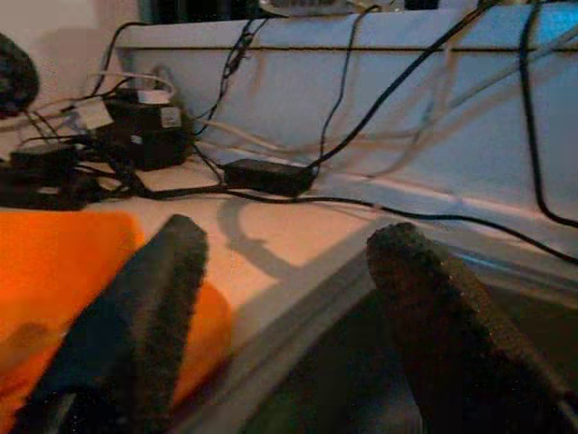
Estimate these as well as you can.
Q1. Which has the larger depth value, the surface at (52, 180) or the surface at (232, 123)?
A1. surface at (232, 123)

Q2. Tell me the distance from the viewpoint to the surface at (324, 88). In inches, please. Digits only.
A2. 19

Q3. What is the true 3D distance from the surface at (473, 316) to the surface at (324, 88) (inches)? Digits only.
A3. 18

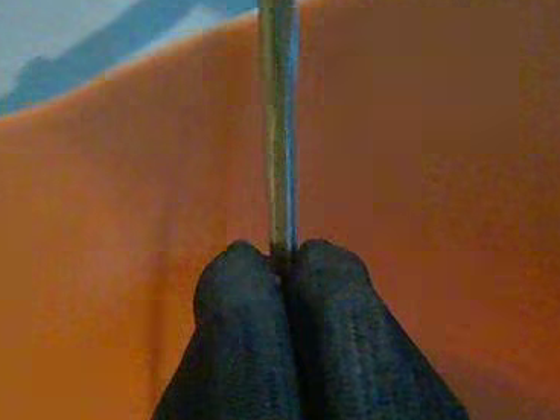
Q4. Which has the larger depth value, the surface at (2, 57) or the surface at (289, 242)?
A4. surface at (2, 57)

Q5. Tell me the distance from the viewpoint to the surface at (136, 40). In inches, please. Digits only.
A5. 10

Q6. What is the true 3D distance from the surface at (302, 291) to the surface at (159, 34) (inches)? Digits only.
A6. 7

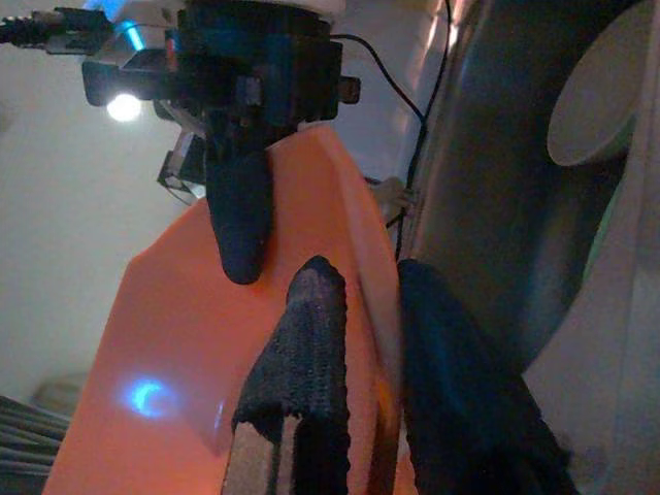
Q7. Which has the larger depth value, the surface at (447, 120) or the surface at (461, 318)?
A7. surface at (447, 120)

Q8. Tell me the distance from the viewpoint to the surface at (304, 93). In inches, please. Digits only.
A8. 6

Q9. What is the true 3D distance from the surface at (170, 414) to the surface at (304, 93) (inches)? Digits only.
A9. 7

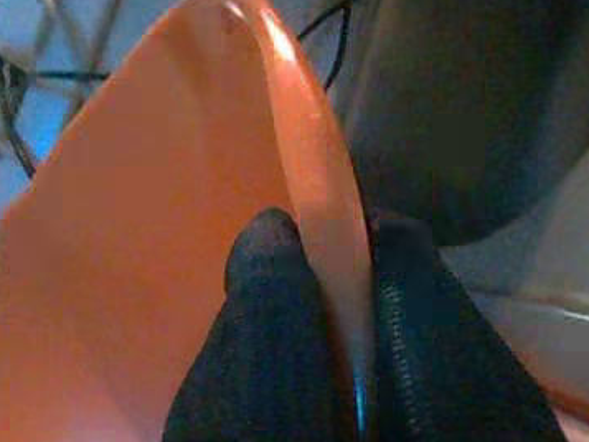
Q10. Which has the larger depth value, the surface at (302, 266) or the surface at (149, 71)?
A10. surface at (149, 71)

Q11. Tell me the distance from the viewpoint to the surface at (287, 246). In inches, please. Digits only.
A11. 3

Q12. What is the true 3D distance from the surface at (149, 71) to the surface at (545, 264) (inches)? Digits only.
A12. 4

